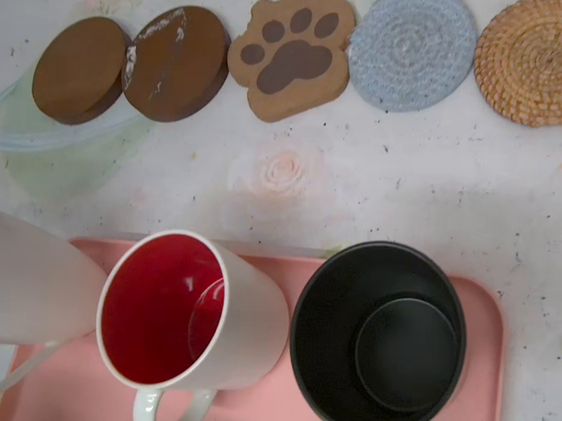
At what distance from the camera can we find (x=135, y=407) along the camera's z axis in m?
0.239

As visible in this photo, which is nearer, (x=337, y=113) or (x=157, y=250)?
(x=157, y=250)

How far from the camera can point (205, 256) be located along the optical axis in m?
0.266

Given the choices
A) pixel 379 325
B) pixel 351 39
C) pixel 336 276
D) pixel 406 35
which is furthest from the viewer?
pixel 351 39

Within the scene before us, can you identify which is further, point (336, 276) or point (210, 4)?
point (210, 4)

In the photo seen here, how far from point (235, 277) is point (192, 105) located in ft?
0.707

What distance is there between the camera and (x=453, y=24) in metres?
0.322

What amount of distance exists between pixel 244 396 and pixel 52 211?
26.5 cm

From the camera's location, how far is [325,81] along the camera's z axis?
0.355m

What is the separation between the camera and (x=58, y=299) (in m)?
0.314

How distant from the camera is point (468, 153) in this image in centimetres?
28.1

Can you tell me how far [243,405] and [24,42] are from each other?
1.543 feet

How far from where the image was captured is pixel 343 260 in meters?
0.189

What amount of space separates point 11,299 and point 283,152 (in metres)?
0.201

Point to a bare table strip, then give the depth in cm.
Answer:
(440, 185), 28.2 cm

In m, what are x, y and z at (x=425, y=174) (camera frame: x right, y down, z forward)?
(0.107, -0.025, 0.290)

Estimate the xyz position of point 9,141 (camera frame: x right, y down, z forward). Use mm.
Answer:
(-263, -58, 507)

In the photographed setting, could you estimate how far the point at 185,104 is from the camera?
1.329 ft
